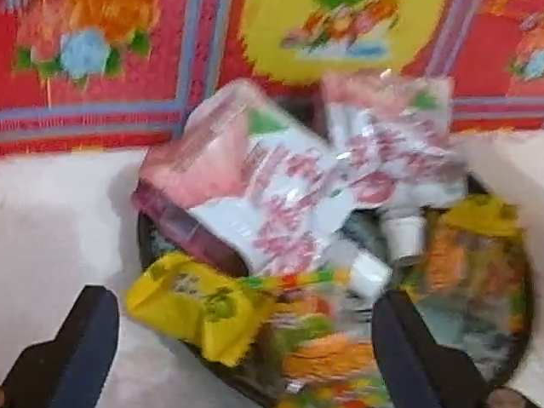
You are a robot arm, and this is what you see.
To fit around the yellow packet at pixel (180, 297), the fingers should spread 24 mm.
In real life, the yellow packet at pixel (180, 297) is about 41 mm long.
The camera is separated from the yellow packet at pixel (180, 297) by 156 mm.
